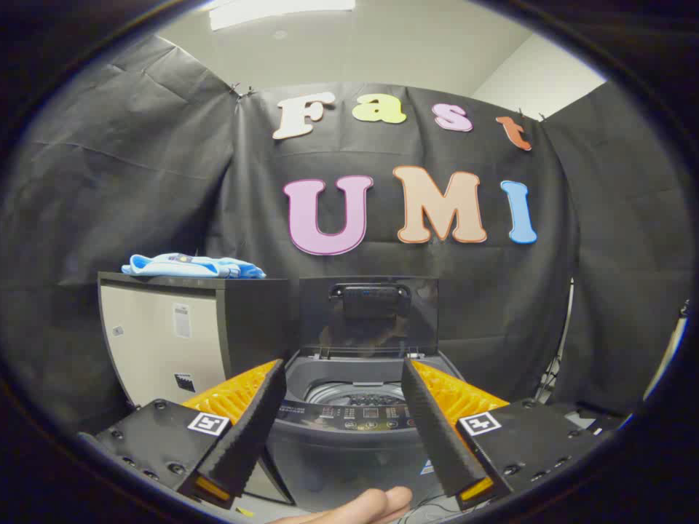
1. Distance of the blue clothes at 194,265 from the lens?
300 millimeters, roughly.
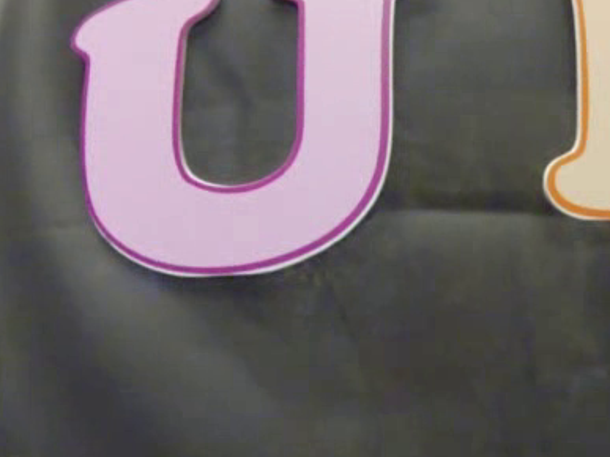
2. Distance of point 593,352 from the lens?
322 millimeters, roughly.
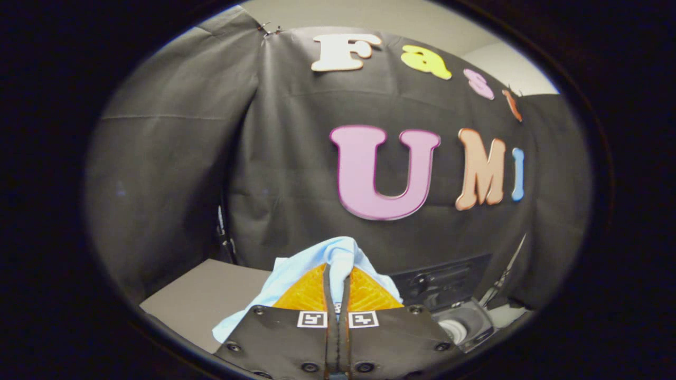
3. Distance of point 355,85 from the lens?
440 millimeters, roughly.
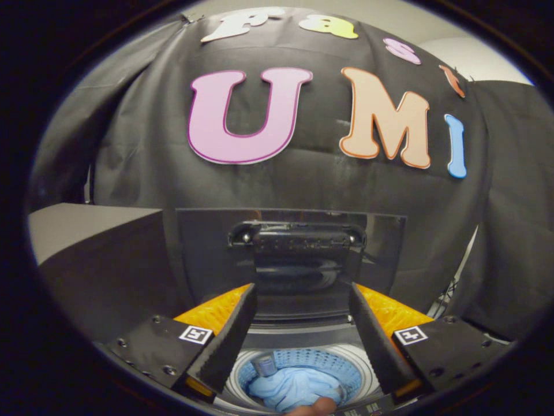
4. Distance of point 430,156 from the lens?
414 millimeters, roughly.
